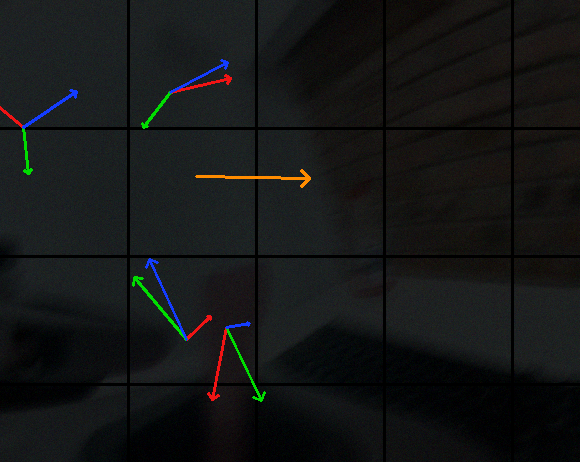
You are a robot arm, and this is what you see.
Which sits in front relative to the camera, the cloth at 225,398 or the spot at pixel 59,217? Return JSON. {"answer": "cloth at 225,398"}
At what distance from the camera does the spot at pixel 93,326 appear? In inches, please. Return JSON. {"answer_in": 2.9}
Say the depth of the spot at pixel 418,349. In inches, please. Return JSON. {"answer_in": 9.4}
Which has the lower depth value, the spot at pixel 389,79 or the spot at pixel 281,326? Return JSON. {"answer": "spot at pixel 281,326"}
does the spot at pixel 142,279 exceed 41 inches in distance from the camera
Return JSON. {"answer": false}
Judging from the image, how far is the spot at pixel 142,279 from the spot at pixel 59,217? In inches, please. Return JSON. {"answer_in": 11.4}
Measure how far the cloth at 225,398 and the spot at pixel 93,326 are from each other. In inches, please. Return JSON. {"answer_in": 2.7}
